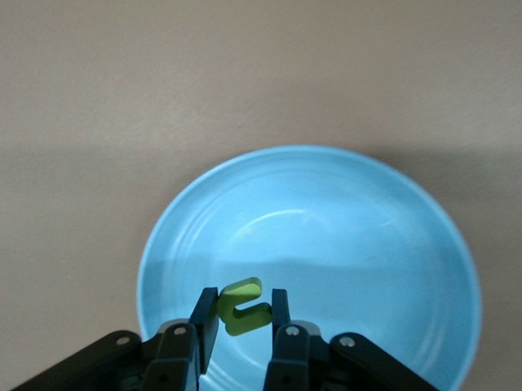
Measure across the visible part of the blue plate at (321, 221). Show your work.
Physical span ≈ 18.4 cm
Opposite edges: (153, 229), (478, 284)
Span in pixels = sqrt((478 - 153)^2 + (284 - 229)^2) = 330 px
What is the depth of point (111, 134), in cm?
21.1
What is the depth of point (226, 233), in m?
0.207
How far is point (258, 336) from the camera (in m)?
0.216
